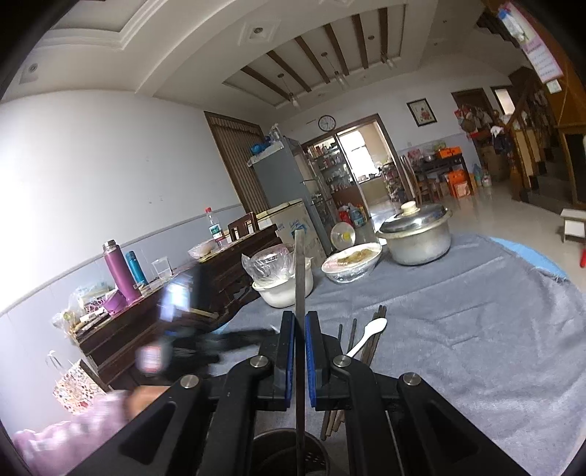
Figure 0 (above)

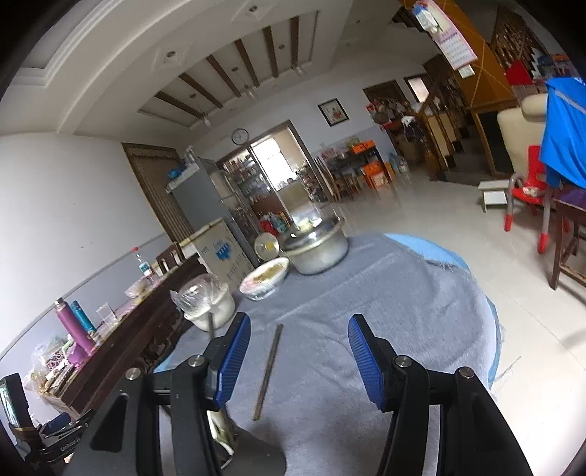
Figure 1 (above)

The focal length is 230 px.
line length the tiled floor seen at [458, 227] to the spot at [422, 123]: 1.80 m
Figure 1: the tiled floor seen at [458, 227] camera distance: 1.43 m
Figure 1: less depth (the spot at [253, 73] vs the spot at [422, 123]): the spot at [422, 123]
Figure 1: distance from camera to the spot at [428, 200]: 2.20 m
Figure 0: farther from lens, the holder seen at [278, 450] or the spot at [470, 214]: the spot at [470, 214]
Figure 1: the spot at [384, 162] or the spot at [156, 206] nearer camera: the spot at [156, 206]
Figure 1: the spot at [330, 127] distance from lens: 4.16 m
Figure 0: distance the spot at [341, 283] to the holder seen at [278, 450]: 0.50 m
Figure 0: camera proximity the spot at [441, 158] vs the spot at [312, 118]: the spot at [441, 158]
